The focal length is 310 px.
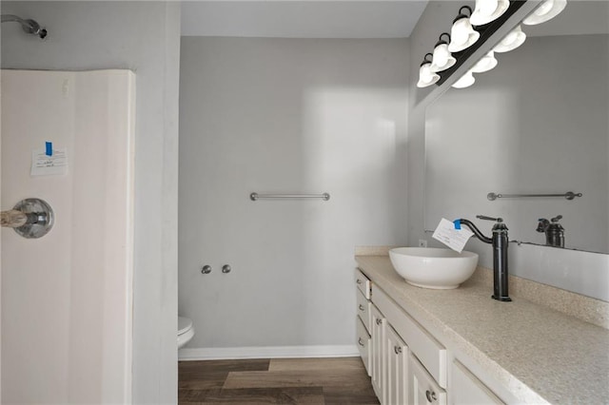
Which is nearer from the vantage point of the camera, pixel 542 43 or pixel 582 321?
pixel 582 321

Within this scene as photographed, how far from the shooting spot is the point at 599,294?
895 millimetres

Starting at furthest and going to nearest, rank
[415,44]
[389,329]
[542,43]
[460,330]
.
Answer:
[415,44] → [389,329] → [542,43] → [460,330]

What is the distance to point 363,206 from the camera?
92.5 inches

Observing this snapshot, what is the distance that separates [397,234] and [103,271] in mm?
1892

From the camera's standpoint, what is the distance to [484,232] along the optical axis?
145cm

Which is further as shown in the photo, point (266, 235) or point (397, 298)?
point (266, 235)

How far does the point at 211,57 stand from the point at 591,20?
2.16 m

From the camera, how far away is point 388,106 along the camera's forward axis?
93.0 inches

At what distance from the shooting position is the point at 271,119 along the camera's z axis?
2334mm

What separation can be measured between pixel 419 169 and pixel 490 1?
113cm

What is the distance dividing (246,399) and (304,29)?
2473 millimetres

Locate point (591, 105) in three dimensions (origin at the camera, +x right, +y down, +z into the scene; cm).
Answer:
(86, -29, 93)

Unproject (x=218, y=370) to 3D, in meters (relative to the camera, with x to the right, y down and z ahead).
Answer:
(-0.59, 1.15, 2.12)

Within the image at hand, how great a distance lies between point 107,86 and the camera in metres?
1.13

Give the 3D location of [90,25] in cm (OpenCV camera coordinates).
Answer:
(-80, -67, 116)

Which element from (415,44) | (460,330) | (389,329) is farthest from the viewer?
(415,44)

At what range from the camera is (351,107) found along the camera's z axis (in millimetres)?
2352

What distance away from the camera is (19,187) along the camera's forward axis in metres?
1.11

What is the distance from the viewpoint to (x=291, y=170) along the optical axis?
2330mm

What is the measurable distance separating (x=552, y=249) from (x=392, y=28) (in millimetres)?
1865

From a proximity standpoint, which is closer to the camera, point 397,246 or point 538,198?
point 538,198

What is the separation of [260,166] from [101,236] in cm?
133
